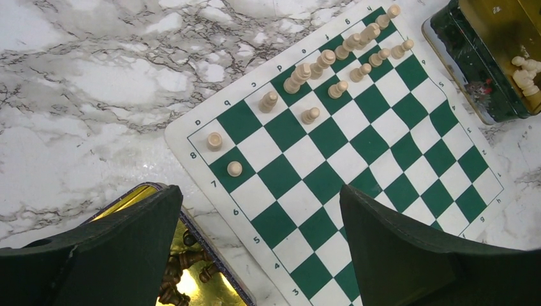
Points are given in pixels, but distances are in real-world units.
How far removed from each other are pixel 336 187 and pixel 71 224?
273mm

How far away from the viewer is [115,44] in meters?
0.283

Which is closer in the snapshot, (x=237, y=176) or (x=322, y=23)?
(x=237, y=176)

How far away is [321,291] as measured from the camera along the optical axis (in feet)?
0.998

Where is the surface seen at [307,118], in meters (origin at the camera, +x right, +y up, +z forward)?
(0.039, 0.042, 0.308)

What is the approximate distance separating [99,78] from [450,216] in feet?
1.429

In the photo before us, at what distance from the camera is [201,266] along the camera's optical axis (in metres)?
0.278

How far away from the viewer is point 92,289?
7.5cm

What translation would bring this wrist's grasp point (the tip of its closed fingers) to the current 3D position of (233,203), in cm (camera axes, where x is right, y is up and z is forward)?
(-3.5, -3.1, 14.3)

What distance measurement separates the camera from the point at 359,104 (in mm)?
335

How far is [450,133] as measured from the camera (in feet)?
1.180

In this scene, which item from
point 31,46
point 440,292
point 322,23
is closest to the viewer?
point 440,292

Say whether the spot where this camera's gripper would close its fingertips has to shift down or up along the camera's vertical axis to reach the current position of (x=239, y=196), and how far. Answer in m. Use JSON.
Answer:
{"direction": "down", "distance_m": 0.024}

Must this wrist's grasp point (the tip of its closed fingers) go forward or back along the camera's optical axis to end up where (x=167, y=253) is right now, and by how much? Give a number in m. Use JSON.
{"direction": "back", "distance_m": 0.020}

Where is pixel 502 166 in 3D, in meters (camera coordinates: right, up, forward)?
(0.314, -0.014, 0.374)

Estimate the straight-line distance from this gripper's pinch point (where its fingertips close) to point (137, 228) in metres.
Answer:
0.066

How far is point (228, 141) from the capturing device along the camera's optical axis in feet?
0.976

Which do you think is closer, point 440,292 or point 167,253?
point 440,292

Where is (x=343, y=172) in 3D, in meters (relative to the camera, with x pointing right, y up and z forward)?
(0.082, -0.019, 0.322)

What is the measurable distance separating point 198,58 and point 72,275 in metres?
0.272

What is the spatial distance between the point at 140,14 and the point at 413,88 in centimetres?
33.4

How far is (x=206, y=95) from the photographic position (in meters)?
0.298

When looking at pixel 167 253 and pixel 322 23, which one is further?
pixel 322 23

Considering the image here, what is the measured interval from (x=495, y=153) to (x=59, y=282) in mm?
472

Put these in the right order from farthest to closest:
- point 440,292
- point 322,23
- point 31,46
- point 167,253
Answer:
1. point 322,23
2. point 31,46
3. point 167,253
4. point 440,292

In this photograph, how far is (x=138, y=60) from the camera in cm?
28.7

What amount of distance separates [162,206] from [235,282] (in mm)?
149
